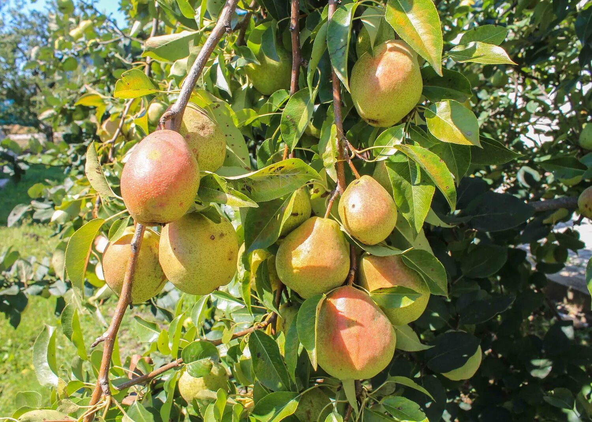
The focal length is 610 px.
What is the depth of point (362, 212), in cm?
50.1
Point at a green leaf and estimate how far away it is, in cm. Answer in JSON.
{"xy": [274, 179], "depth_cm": 48.9}
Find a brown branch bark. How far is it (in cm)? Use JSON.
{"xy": [180, 360], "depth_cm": 62.1}
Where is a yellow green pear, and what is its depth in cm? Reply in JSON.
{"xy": [386, 83], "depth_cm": 52.6}
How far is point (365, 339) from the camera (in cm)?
50.3
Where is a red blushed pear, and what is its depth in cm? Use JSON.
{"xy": [160, 179], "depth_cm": 43.4}
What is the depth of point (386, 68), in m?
0.530
